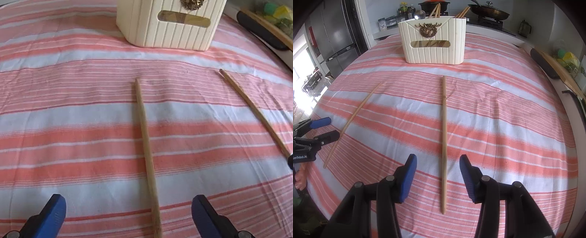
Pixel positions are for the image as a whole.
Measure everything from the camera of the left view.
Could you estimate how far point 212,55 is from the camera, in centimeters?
approx. 32.8 cm

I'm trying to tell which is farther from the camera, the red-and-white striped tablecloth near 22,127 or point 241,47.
point 241,47

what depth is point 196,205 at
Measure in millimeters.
approx. 102 mm

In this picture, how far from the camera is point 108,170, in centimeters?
approx. 14.1 cm

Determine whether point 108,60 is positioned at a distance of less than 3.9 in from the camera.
no

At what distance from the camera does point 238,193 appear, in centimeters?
approx. 14.9 cm

